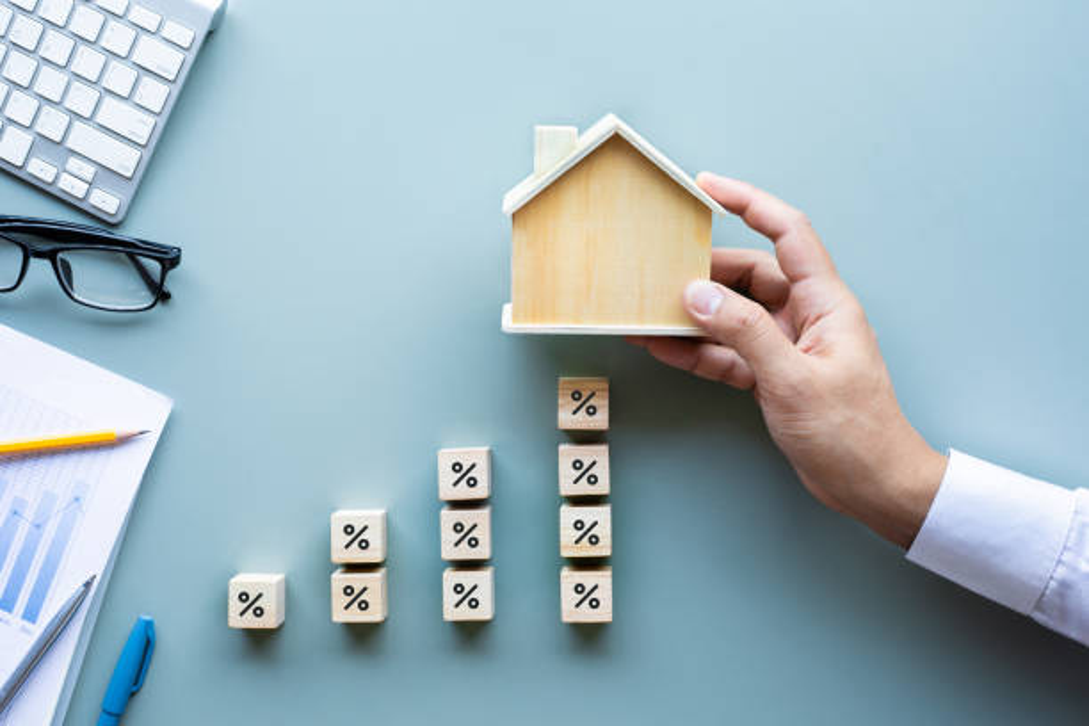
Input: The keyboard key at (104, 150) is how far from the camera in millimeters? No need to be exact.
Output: roughly 549 mm
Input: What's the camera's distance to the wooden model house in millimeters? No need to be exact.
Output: roughly 482 mm
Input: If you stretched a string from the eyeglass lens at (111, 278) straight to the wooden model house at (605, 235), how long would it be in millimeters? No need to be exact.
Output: roughly 275 mm
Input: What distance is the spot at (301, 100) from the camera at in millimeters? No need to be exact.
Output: roughly 555 mm
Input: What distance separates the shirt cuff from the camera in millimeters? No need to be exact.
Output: roughly 511 mm
